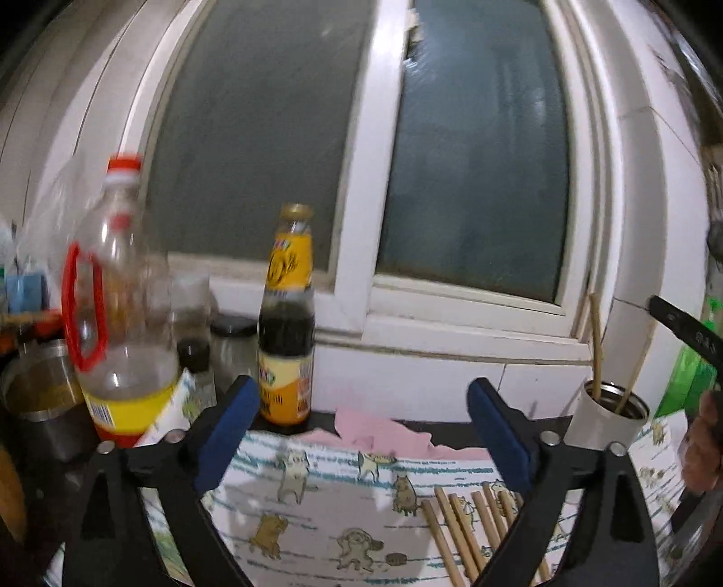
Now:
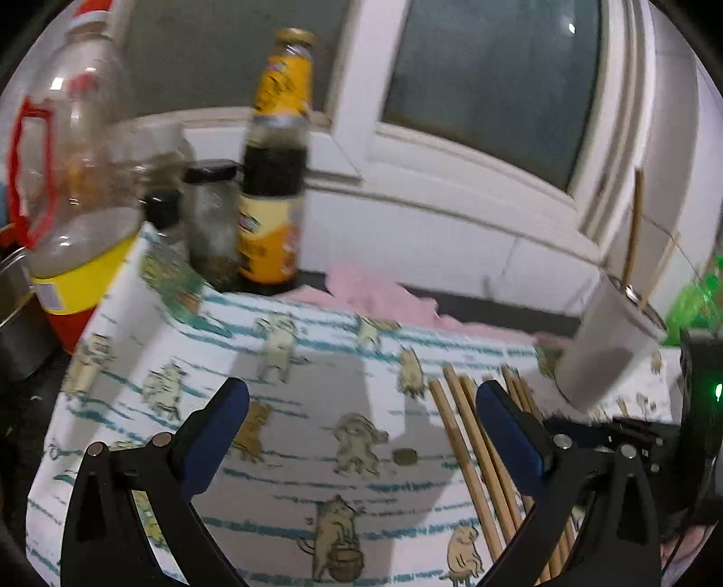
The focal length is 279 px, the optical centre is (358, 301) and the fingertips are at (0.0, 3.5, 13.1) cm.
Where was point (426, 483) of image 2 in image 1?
[413, 578]
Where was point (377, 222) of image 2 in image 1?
[377, 370]
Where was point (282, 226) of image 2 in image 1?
[295, 380]
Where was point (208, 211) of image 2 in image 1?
[232, 360]
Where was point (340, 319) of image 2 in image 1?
[346, 455]
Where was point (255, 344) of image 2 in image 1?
[275, 473]
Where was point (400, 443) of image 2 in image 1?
[392, 549]
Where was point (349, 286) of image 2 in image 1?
[353, 429]
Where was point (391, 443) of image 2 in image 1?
[385, 549]
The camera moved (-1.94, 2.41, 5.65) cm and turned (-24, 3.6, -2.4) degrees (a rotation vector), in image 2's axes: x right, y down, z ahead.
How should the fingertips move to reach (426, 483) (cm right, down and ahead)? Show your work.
Same point in image 1: (413, 578)
Lens distortion: too large to triangulate
Depth ≈ 14.4 cm
Right of the camera ≈ 4.2 cm
Down from the camera ≈ 11.4 cm
Offset = (right, down, depth) - fingertips = (4.2, 11.4, 14.4) - (0.0, 3.5, 13.1) = (4.2, 7.9, 1.3) cm
Would the fingertips close on that exact spot? no
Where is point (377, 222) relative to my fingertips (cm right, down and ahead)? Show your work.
Same point in image 1: (377, 370)
Lens distortion: too large to triangulate
Depth ≈ 29.2 cm
Right of the camera ≈ 2.1 cm
Down from the camera ≈ -8.5 cm
Offset = (right, down, depth) - fingertips = (2.1, -8.5, 29.2) - (0.0, 3.5, 13.1) = (2.1, -12.0, 16.1) cm
Would the fingertips close on that exact spot? no
